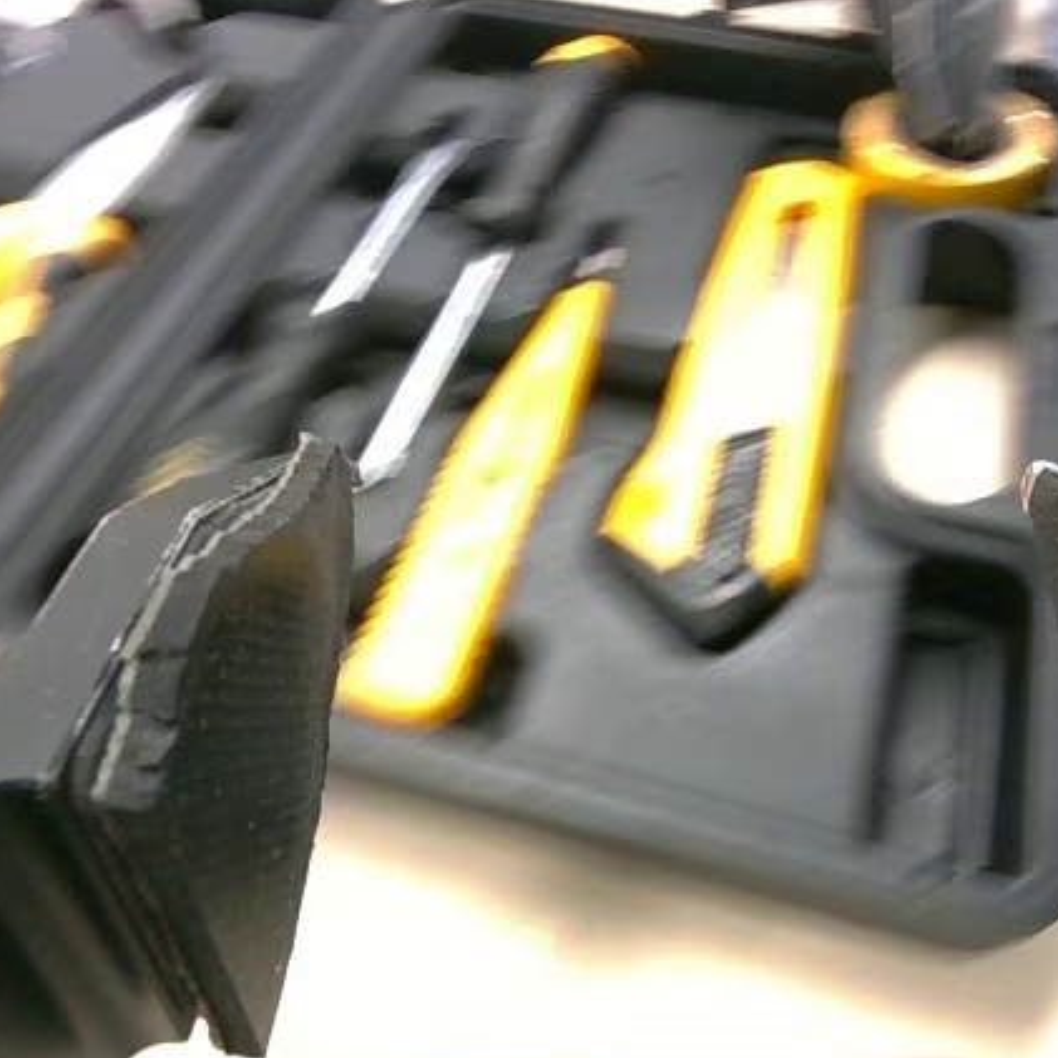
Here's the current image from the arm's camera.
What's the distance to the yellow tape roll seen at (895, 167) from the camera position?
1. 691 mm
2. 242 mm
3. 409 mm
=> 2. 242 mm
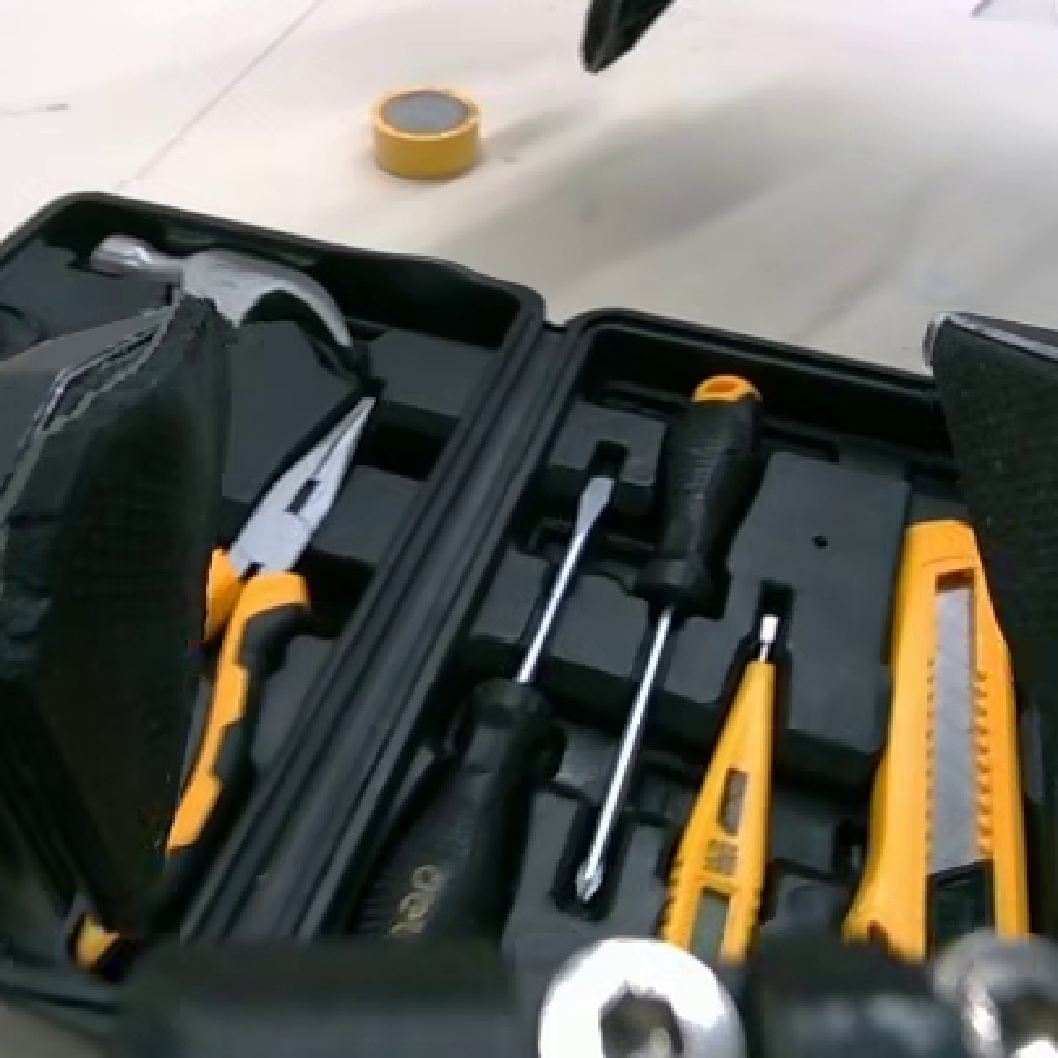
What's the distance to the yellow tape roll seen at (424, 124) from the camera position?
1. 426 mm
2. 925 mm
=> 1. 426 mm
